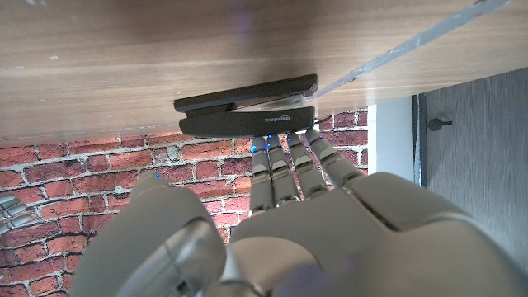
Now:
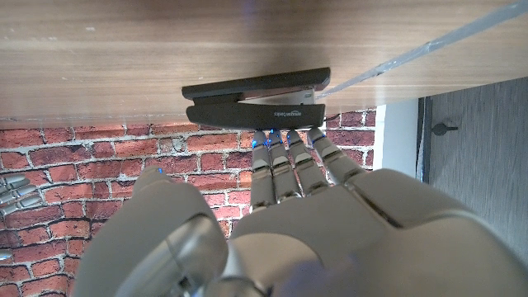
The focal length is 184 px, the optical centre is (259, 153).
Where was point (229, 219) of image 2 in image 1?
[227, 226]
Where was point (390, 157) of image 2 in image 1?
[385, 156]
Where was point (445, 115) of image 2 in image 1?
[438, 110]
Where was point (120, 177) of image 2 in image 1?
[115, 190]
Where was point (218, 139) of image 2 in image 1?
[212, 146]
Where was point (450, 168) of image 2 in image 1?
[447, 163]
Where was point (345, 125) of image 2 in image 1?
[338, 126]
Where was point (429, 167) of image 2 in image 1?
[426, 162]
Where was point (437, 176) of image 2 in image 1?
[435, 171]
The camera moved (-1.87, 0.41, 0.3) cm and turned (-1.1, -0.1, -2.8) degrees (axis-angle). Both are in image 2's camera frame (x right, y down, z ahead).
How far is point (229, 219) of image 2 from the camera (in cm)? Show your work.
In image 1: (227, 226)
Lens distortion: small, but non-square pixels can throw off triangulation
Estimated depth ~ 74.0 cm
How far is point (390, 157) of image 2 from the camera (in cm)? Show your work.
In image 1: (385, 156)
Lens distortion: small
Corrected for the turn = (385, 156) rotated by (1.1, 0.1, 2.8) degrees = (385, 159)
Shift in x = 385 - 390 = -5 px, too small to triangulate
Estimated depth ~ 163.6 cm
